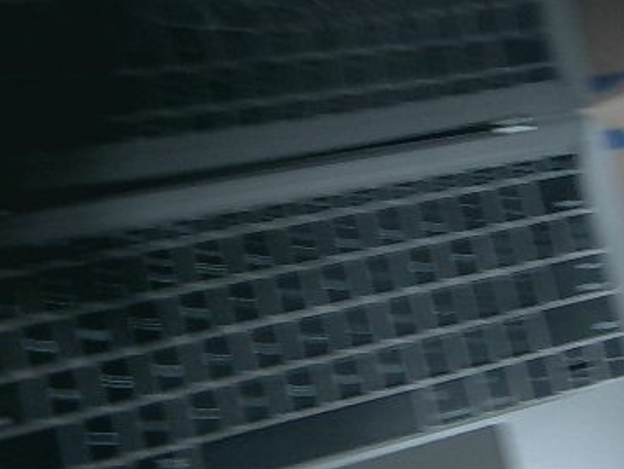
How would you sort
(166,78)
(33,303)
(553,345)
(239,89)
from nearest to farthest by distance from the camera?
(166,78), (239,89), (33,303), (553,345)

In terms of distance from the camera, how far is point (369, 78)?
0.245 metres

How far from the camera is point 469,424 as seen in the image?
13.16 inches

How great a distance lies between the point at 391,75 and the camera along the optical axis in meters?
0.245

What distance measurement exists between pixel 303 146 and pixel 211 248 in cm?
5.6

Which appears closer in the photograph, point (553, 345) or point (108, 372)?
point (108, 372)

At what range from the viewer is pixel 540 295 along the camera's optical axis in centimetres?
34.8

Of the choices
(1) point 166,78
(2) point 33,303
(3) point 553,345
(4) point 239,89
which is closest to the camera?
(1) point 166,78

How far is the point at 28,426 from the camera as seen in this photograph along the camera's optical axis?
1.009 ft

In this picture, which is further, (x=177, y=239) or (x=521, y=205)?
(x=521, y=205)

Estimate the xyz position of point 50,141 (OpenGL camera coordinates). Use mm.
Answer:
(-78, 28, -248)

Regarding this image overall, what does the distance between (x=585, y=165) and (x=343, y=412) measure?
0.158 m

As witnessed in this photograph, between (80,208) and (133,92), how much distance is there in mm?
122

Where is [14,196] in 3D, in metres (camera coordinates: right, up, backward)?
(-0.108, 0.014, -0.304)

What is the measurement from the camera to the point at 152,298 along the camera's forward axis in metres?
0.321

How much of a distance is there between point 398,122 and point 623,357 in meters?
0.146

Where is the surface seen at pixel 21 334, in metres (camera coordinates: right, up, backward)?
(-0.107, -0.037, -0.312)

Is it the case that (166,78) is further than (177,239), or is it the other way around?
(177,239)

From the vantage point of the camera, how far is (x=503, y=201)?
0.352 meters

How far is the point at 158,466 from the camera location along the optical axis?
31.3 cm

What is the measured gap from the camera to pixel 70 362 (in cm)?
31.3

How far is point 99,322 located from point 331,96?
129 mm

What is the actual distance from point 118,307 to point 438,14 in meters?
0.186
